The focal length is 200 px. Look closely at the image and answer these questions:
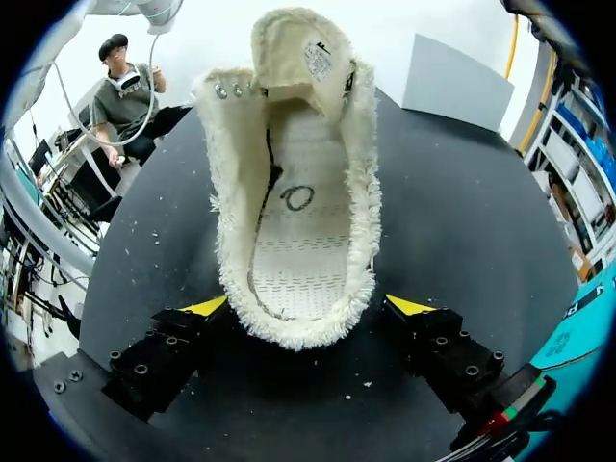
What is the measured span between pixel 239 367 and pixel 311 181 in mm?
133

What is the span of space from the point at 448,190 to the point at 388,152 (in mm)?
73

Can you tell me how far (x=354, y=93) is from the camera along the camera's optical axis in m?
0.079

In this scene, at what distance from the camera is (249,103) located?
0.390ft

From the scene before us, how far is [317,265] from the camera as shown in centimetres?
11.2

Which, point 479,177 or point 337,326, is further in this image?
point 479,177

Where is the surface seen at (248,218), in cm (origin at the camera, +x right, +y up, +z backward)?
(-3.5, 0.6, -11.2)

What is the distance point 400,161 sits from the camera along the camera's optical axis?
0.185 metres

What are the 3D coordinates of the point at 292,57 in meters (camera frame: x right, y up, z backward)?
(-0.013, 0.122, -0.106)

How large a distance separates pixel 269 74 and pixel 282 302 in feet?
0.490

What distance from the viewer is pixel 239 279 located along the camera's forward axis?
2.85 inches

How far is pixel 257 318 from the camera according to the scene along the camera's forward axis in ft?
0.215

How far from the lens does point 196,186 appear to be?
16.7cm

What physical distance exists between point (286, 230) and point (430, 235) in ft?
0.353

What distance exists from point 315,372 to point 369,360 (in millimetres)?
30

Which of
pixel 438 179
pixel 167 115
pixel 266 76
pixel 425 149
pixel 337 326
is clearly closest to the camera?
pixel 337 326

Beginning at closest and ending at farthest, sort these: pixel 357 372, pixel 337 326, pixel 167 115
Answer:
pixel 337 326 → pixel 357 372 → pixel 167 115

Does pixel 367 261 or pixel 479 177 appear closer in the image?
pixel 367 261

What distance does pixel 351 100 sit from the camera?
0.272 feet

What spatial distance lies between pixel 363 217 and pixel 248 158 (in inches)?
3.18

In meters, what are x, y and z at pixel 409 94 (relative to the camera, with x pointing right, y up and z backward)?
(0.160, 0.217, -0.248)

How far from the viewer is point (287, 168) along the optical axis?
156 millimetres

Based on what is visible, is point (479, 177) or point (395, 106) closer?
point (479, 177)
